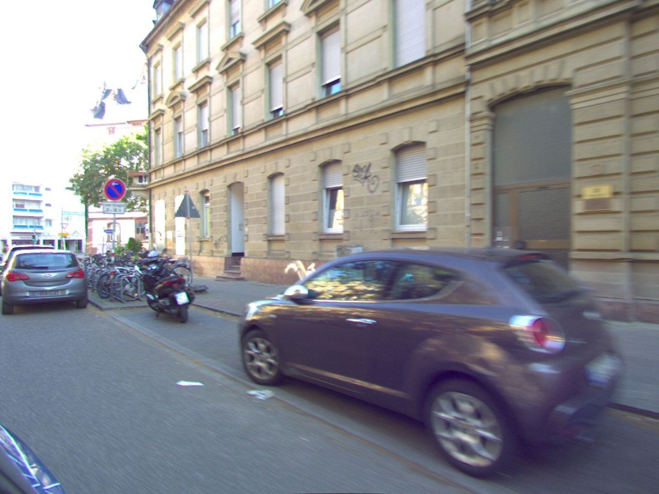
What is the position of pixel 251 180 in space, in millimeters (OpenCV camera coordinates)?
(-2866, -2362, 15166)

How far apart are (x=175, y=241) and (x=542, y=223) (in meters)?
17.8

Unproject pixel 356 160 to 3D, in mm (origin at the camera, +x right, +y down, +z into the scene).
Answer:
(724, -2249, 10992)

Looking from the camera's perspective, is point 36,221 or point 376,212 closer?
point 376,212

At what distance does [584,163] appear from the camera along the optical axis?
6647mm

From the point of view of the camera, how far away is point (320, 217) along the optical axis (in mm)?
12290

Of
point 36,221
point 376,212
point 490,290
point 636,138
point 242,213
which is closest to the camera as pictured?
point 490,290

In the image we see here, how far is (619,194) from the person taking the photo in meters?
6.31

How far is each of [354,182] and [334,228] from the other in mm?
1780

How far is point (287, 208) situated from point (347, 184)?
292 centimetres

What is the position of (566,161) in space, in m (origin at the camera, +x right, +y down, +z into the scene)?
(4.16, -1.46, 7.07)

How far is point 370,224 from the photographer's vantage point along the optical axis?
420 inches

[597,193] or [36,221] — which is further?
[36,221]

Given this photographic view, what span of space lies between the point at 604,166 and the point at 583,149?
439 mm

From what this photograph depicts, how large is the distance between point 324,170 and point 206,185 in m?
7.68

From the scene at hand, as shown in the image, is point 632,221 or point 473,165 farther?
point 473,165

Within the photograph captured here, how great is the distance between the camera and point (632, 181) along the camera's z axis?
20.7ft

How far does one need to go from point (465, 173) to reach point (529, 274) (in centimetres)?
619

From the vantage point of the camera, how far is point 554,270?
2.90m

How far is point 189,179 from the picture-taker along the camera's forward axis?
1945cm

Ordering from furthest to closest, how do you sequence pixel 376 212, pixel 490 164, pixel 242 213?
pixel 242 213 > pixel 376 212 > pixel 490 164

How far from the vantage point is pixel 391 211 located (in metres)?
10.1

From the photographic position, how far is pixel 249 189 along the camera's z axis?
603 inches
